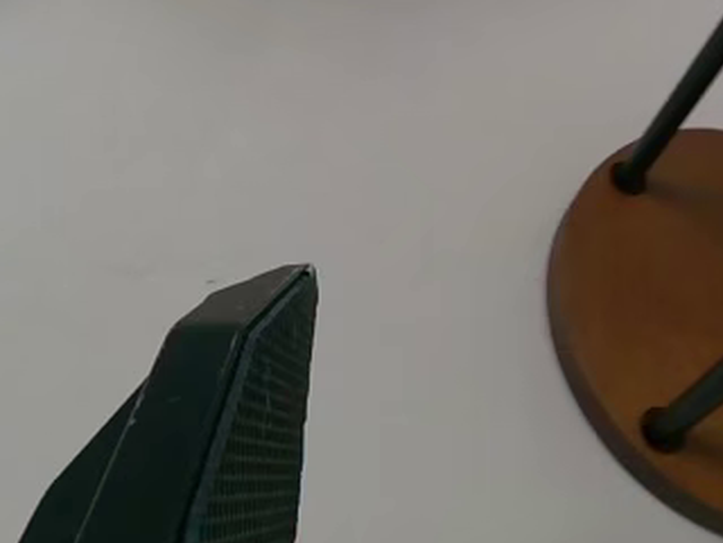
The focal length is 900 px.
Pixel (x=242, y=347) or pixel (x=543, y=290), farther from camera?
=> Pixel (x=543, y=290)
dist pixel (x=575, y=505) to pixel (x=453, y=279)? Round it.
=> Around 2 inches
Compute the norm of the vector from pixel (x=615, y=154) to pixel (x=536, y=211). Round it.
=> Around 1 inch
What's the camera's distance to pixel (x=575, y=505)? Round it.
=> Around 7 inches
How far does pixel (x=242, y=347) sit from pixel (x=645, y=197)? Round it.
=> Around 6 inches
